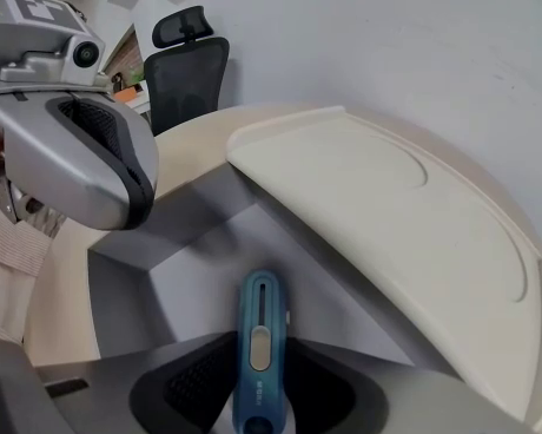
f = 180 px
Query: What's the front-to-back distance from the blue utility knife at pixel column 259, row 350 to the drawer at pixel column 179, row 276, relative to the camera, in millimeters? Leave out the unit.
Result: 35
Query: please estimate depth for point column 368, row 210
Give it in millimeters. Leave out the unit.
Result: 90
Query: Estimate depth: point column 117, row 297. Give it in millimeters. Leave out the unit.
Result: 83
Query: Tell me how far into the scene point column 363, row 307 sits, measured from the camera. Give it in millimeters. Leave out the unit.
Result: 107
